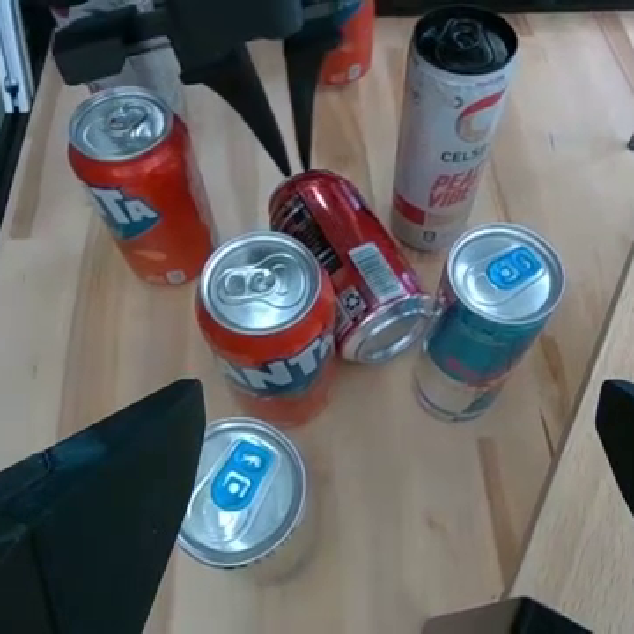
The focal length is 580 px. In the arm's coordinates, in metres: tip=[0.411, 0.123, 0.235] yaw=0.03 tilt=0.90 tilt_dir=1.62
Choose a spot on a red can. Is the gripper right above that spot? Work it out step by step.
Red can: pixel (323, 213)
Going straight down, the gripper lands at: (393, 568)
Offset right in the picture ≈ -0.038 m
Offset up in the picture ≈ 0.188 m
Picture right, in the arm's axes = (cos(yaw), sin(yaw)) = (cos(0.03), sin(0.03)) = (1.000, 0.030)
Picture up, in the arm's axes = (-sin(yaw), cos(yaw)) = (-0.030, 1.000)
Move = offset right × picture right + offset up × picture up = -0.038 × (1.000, 0.030) + 0.188 × (-0.030, 1.000) = (-0.044, 0.187) m
New position = tip + move = (0.411, 0.123) + (-0.044, 0.187) = (0.367, 0.310) m
Length of the move = √((-0.044)² + 0.187²) = 0.192 m
Lined up (within 0.02 m)? 0.192 ≥ 0.02, so no
